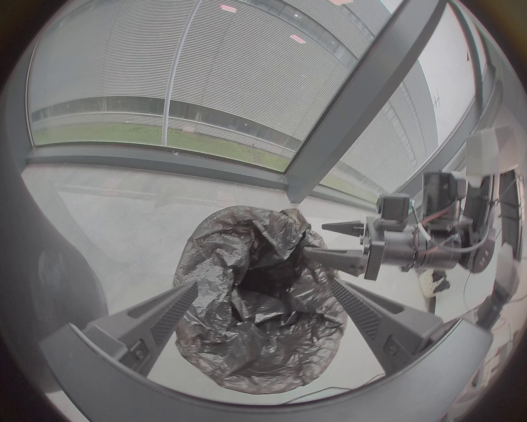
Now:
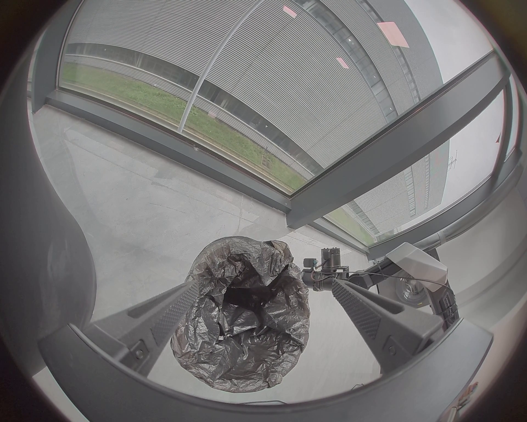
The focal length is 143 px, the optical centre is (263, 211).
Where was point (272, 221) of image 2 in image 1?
[272, 202]
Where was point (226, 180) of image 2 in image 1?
[214, 174]
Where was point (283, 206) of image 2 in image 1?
[279, 184]
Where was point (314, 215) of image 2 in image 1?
[312, 183]
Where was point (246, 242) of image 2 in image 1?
moved
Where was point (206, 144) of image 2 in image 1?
[184, 147]
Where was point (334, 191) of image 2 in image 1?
[324, 150]
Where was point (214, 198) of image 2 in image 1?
[206, 194]
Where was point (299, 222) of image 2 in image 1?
[299, 194]
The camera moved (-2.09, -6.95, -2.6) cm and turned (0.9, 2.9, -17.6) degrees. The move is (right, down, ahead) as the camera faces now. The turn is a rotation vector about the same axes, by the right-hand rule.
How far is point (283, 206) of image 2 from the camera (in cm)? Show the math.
Same point in image 1: (279, 184)
Lens distortion: small
Without the rotation = (279, 184) rotated by (-0.9, -2.9, 17.6) degrees = (279, 191)
Shift in y = 191 - 206 = -15 px
Pixels from centre = 191 - 211 = -20 px
Depth = (focal length × move down - pixels from centre × move ahead) / shift = (143 × (-6.95) - (-20) × (-2.6)) / (-15) = (-993.85 - 52) / (-15) = -1045.85 / (-15) = 69.7 cm
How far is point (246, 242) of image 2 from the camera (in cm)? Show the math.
Same point in image 1: it moved, so can't triangulate
Estimated depth ≈ 21.8 cm
